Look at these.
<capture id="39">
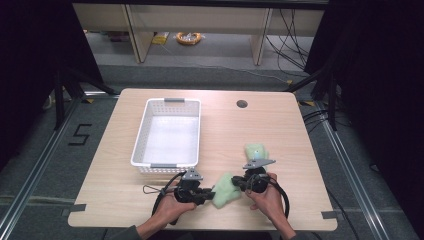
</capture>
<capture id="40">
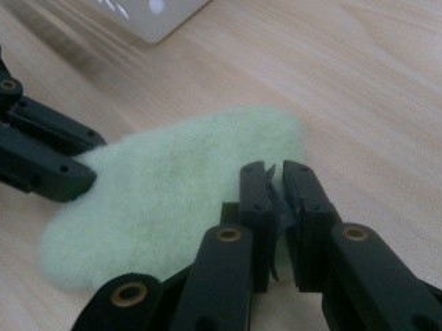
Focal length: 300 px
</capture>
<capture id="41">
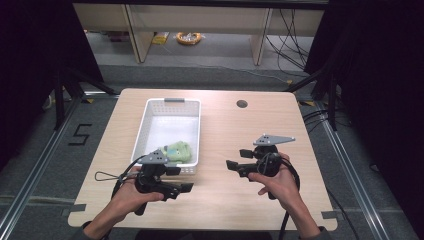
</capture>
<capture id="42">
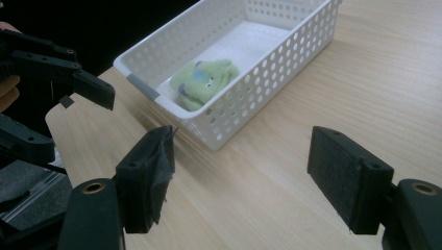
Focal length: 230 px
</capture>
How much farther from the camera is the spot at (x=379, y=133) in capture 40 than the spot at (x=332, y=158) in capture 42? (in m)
0.041 m
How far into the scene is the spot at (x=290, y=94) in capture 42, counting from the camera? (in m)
0.315 m
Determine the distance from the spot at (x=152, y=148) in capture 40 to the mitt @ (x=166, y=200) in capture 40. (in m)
0.039 m
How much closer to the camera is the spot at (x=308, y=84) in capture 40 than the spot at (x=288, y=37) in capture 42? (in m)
0.114 m
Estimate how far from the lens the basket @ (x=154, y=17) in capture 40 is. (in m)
0.174 m
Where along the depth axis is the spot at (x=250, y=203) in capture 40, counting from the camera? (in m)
0.076 m
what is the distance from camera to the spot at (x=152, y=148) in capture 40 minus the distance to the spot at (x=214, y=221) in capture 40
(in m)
0.039 m
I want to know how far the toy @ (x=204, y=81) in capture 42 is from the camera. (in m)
0.318 m
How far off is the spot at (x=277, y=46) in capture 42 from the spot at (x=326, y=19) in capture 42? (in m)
0.107 m
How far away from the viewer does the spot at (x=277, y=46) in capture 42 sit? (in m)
0.257 m
